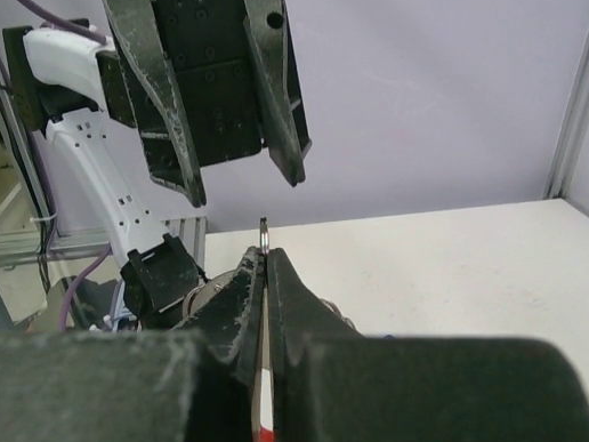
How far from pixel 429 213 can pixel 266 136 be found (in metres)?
0.710

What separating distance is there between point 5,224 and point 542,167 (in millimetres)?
2235

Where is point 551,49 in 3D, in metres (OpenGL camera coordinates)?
(0.454, 0.303, -0.791)

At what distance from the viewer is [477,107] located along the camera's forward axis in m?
0.830

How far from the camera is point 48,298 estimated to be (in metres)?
0.793

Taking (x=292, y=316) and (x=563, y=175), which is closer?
(x=292, y=316)

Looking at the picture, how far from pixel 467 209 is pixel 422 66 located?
0.283m

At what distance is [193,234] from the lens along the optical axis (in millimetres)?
808

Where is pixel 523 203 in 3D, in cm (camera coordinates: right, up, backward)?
(44.3, 3.4, -88.0)

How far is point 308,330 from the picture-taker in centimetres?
8.2

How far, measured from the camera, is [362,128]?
0.817m

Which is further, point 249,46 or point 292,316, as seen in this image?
point 249,46

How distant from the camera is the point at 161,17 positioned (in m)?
0.204

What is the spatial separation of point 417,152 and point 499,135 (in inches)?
6.37

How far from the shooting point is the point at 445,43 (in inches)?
29.86

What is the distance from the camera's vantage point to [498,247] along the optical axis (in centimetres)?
76.0

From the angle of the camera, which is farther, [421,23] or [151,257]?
[421,23]

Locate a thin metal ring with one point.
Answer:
[264, 230]
